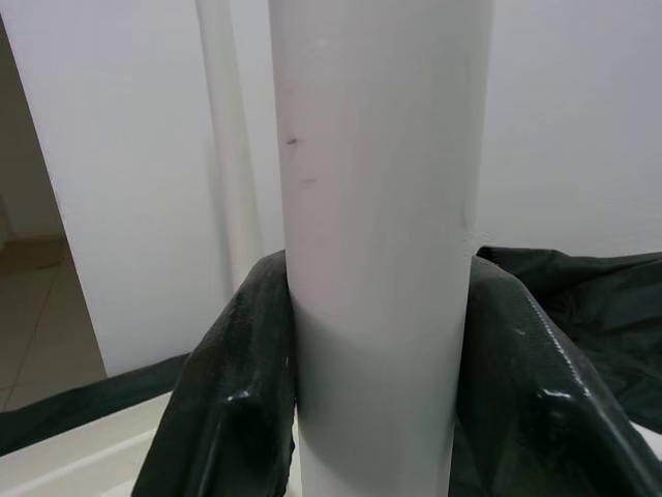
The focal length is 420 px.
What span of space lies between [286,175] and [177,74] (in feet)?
1.431

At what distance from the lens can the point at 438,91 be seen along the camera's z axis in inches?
2.31

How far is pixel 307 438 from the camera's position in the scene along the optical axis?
0.264 ft

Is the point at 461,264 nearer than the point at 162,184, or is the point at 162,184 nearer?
the point at 461,264

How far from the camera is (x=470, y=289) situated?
74 mm

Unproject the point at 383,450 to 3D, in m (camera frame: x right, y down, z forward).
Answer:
(0.008, 0.036, 0.074)

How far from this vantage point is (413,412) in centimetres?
7.1

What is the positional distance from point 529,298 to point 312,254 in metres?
0.036

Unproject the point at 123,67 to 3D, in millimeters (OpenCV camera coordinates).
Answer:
(-218, -183, 422)

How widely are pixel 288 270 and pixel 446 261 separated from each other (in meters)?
0.027

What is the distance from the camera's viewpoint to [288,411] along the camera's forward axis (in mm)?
65

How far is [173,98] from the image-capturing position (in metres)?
0.443

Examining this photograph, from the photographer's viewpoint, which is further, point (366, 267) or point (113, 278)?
point (113, 278)

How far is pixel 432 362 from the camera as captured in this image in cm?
6.9

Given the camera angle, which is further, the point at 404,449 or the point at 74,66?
the point at 74,66

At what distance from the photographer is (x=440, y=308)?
0.066 m

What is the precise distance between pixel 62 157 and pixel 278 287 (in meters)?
0.460

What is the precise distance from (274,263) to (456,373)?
0.038 m

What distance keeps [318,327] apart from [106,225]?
1.511 ft

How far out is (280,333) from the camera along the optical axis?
65 mm

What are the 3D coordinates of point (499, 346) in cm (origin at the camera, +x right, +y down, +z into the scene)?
(2.4, 1.4, 6.2)
